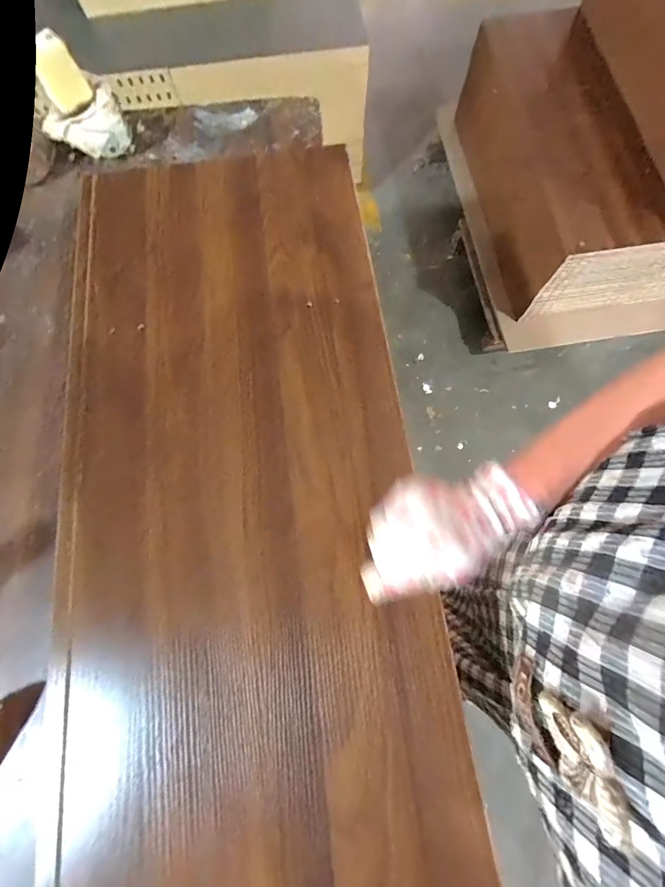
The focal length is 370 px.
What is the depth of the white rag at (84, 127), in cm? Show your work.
Endpoints: (49, 138), (118, 104)
Actual span ≈ 11.0 cm
Span in the image = √((118 - 49)² + (138 - 104)²) = 77 px
Depth = focal length × actual span / span in the image = 370 × 11.0 / 77 = 52.9 cm
